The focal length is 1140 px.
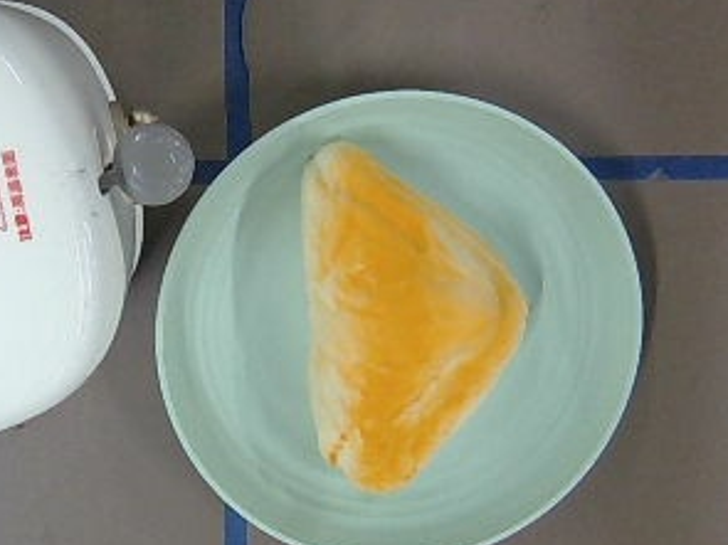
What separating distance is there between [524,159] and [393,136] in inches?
2.11

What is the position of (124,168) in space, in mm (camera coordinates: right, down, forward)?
(-70, -30, 328)

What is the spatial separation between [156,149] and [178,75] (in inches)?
5.45

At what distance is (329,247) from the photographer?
44.5 centimetres

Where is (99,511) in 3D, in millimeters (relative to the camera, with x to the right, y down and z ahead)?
(-115, 105, 489)

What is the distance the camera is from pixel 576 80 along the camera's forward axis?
0.488 meters

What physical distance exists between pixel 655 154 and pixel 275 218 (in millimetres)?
163

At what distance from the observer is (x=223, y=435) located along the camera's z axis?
0.481 meters

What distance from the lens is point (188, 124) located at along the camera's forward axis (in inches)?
18.29

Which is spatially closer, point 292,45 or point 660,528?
point 292,45

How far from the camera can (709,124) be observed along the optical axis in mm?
501

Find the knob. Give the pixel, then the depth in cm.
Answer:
[156,171], 33.0 cm

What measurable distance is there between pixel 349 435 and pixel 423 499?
0.193 feet

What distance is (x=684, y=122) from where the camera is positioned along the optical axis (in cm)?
49.9

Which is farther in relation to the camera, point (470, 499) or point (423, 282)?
point (470, 499)

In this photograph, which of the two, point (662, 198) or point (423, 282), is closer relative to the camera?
point (423, 282)

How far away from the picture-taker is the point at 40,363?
12.45 inches

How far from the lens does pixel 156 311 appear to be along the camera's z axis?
453mm
